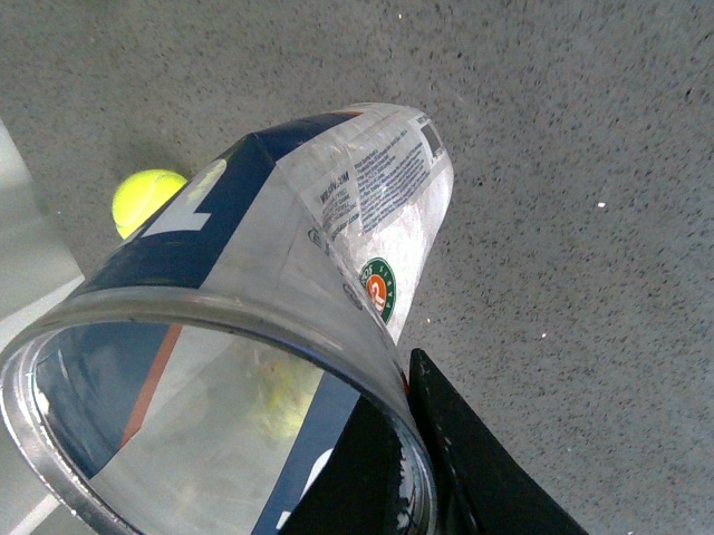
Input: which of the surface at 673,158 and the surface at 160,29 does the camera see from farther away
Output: surface at 160,29
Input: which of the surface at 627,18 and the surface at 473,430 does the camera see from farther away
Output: surface at 627,18
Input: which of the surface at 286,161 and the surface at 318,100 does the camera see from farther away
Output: surface at 318,100
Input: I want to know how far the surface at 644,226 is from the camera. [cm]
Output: 27.6
